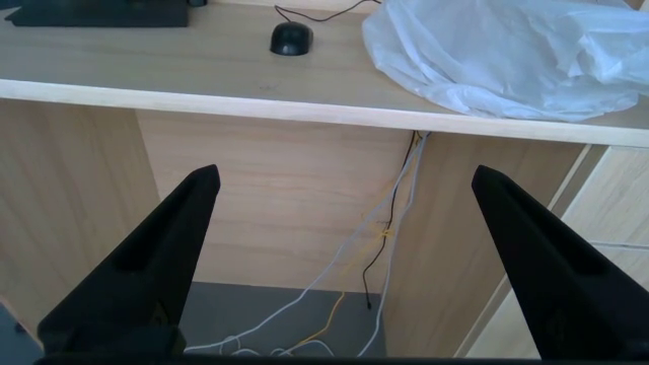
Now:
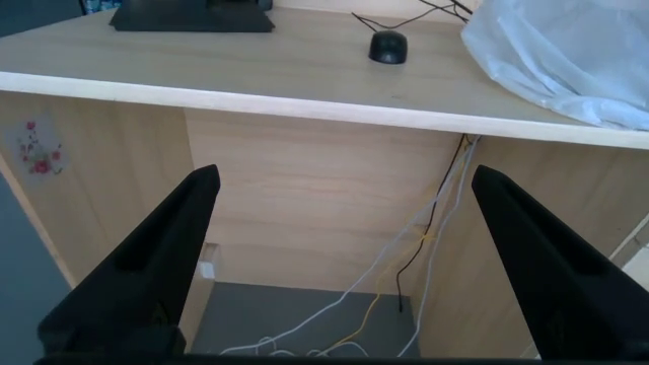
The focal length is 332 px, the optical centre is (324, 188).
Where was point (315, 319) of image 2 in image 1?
[280, 317]
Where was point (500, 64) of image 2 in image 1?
[386, 53]
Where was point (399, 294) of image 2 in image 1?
[366, 292]
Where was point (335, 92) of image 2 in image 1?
[205, 83]
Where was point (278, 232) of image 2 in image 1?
[240, 229]
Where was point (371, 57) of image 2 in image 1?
[271, 49]
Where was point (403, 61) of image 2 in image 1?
[304, 52]
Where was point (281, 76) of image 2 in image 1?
[162, 68]
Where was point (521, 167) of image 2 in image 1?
[458, 162]
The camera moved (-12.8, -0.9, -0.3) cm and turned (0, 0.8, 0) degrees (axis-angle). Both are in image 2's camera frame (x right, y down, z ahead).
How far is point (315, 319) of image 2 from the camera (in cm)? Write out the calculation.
Match in image 1: (280, 317)
Lens distortion: small
Without the rotation = (280, 317) rotated by (0, -0.8, 0) degrees = (275, 317)
Disparity in x = 275 - 315 = -40 px
Pixels from centre = 275 - 324 = -49 px
Depth = (focal length * move right - pixels from centre * move ahead) / disparity = (332 * (-12.8) - (-49) * (-0.3)) / (-40) = (-4249.6 - 14.7) / (-40) = -4264.3 / (-40) = 106.6 cm
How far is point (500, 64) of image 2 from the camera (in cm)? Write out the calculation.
Match in image 1: (386, 53)
Lens distortion: small
Without the rotation = (386, 53) rotated by (0, -0.8, 0) degrees = (381, 53)
Disparity in x = 381 - 500 = -119 px
Pixels from centre = 381 - 324 = 57 px
Depth = (focal length * move right - pixels from centre * move ahead) / disparity = (332 * (-12.8) - 57 * (-0.3)) / (-119) = (-4249.6 - (-17.1)) / (-119) = -4232.5 / (-119) = 35.6 cm
